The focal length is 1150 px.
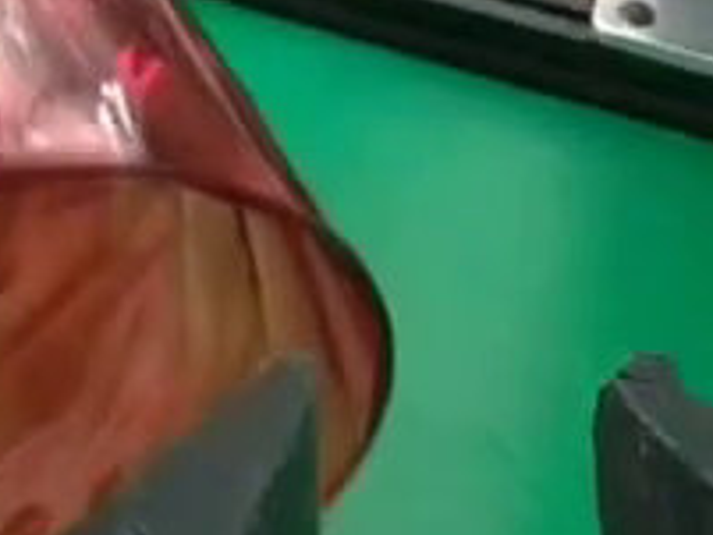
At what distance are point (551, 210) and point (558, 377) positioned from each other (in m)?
0.045

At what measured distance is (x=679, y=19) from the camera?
27.3cm

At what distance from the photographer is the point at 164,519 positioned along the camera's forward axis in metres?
0.072

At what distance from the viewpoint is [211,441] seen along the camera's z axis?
8.4 centimetres

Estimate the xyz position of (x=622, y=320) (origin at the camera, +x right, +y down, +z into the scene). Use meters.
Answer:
(0.053, 0.010, 0.232)

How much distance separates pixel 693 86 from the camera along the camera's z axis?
0.887 feet

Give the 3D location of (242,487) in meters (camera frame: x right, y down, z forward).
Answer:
(-0.007, 0.014, 0.076)

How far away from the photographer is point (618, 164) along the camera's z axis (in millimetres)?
264

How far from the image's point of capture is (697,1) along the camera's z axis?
0.279m

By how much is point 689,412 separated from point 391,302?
5.37 inches

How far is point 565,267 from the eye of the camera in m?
0.240

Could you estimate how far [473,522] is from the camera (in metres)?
0.196

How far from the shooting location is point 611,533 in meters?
0.098

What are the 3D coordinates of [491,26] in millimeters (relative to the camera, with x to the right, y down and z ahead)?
(32, -58, 273)

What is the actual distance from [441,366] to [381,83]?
0.272 ft
